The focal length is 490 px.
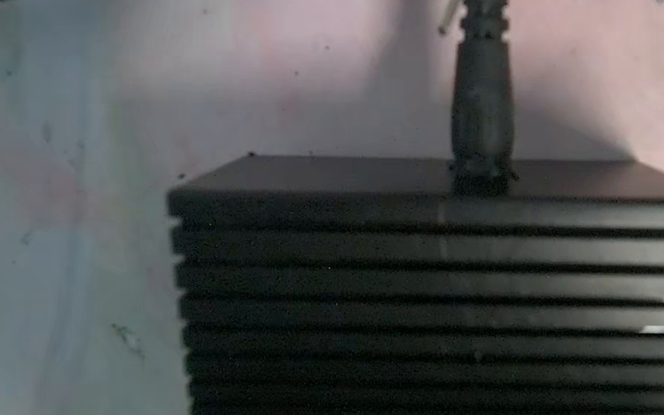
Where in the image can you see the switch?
[444, 336]

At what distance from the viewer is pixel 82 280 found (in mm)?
115

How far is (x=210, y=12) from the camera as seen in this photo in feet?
0.30

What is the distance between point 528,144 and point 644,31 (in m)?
0.03

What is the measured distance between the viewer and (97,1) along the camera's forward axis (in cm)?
9.8

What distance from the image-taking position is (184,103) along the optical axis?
98mm

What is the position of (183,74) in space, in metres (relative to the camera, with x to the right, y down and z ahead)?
(-0.025, -0.022, 0.096)

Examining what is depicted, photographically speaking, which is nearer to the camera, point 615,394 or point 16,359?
point 615,394

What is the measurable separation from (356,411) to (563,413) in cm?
2.7

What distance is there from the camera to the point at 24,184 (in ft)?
0.37

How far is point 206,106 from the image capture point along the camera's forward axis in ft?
0.32

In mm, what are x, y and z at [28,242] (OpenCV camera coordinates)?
(-60, 7, 117)

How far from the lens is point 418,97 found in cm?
8.4

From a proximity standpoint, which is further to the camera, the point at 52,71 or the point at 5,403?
the point at 5,403

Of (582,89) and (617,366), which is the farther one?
(582,89)

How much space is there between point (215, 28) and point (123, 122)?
0.083 feet

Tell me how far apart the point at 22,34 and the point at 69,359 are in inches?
2.48

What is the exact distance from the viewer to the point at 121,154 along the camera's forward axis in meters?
0.10

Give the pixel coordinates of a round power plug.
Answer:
(482, 92)
